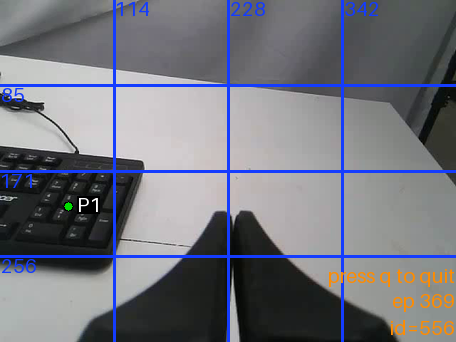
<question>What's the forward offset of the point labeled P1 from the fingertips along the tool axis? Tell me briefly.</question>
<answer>The point labeled P1: 19.0 cm.</answer>
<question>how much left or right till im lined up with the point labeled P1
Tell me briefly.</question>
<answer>That's 14.6 cm to the left.</answer>
